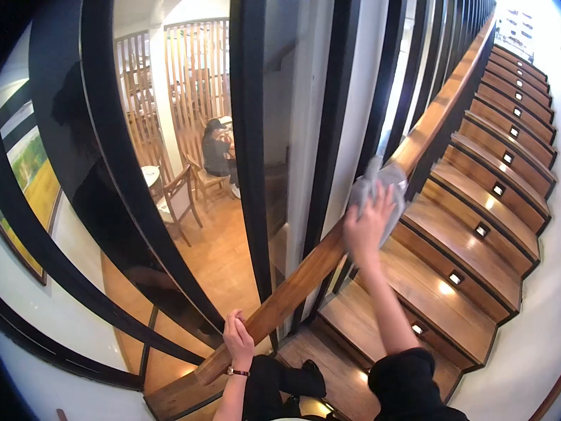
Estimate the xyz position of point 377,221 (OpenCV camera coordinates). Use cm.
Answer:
(19.8, 2.2, 41.3)

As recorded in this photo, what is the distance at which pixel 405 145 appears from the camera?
469 millimetres

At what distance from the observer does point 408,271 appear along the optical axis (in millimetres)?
1045

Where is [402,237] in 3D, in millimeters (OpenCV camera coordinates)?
(696, 153, 1089)

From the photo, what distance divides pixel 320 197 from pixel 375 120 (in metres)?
0.205

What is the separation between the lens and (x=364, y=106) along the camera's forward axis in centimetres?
40.5

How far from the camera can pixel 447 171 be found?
1.109 m

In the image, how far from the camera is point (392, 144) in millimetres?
536

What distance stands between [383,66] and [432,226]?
1.029 metres

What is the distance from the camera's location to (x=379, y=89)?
1.153ft

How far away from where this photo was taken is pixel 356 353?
97.1 cm

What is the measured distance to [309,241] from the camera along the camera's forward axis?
53.1 cm

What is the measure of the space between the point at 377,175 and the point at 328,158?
15.8 centimetres

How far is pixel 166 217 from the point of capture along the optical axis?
7.880 ft

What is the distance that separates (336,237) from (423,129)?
38.4cm

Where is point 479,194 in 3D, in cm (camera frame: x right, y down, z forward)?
(132.4, -11.5, 98.0)

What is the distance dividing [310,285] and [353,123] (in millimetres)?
377

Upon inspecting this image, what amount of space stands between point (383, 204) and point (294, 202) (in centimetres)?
19.3
